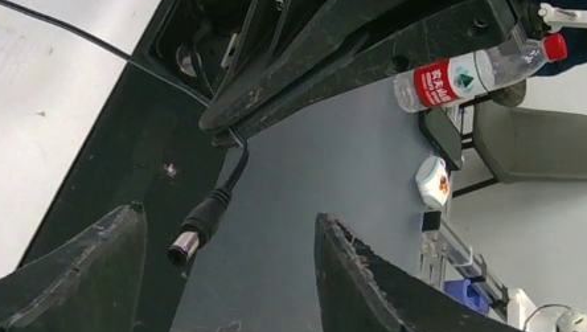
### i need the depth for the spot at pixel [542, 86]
I'd say 279.8 cm.

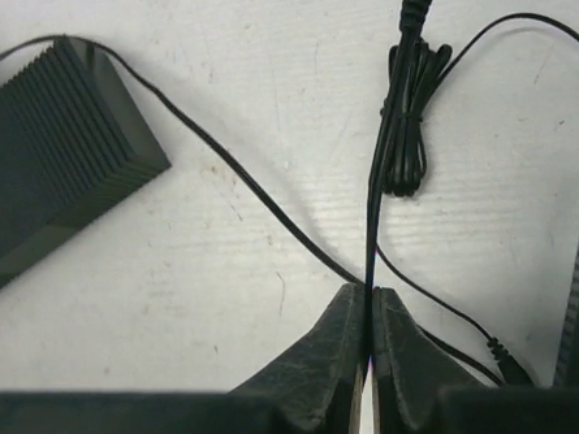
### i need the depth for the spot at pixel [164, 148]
I'd say 27.0 cm.

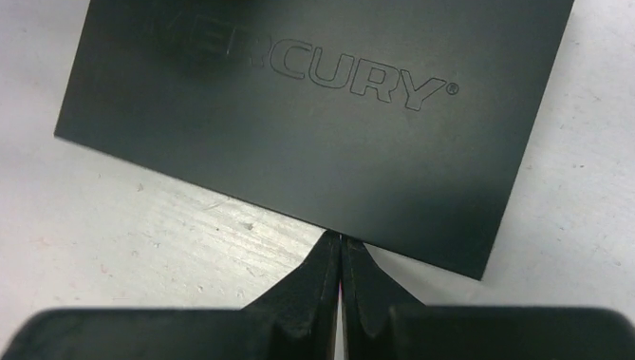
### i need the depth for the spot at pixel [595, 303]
I'd say 13.4 cm.

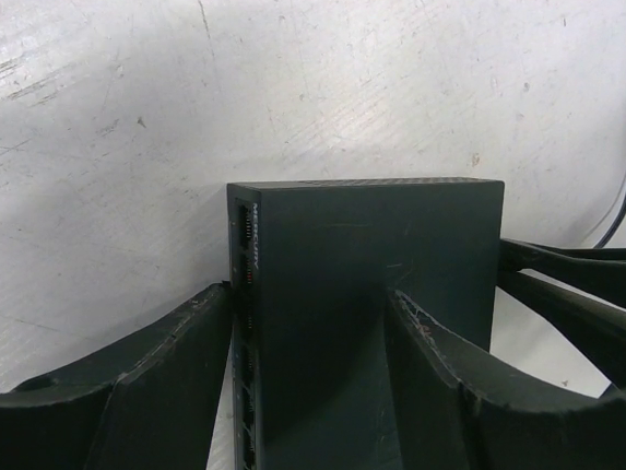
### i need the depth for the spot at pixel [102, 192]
I'd say 13.0 cm.

